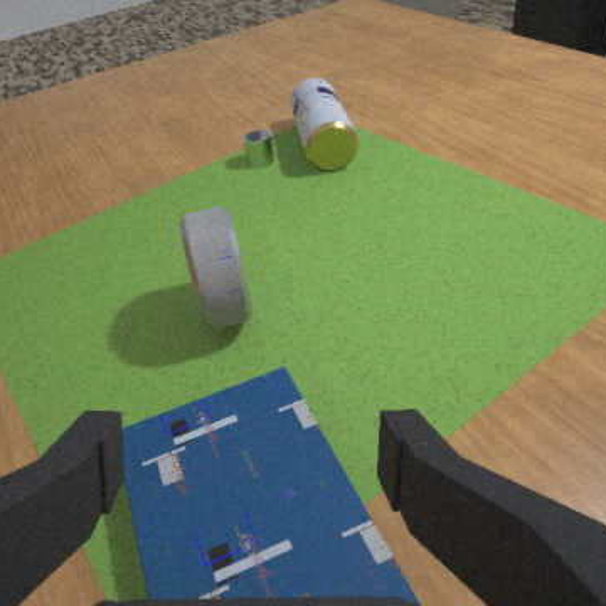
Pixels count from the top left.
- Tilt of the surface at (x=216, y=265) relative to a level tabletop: 51°
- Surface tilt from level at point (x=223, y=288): 73°
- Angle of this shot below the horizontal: 41°
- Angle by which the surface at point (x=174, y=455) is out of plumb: 90°
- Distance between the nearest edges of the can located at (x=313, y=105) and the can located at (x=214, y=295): 16.8 cm
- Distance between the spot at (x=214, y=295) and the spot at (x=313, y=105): 30.4 cm
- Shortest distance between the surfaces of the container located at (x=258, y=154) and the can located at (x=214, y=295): 18.3 cm
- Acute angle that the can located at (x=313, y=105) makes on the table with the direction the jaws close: 86°
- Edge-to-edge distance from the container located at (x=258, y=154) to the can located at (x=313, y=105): 3.0 cm
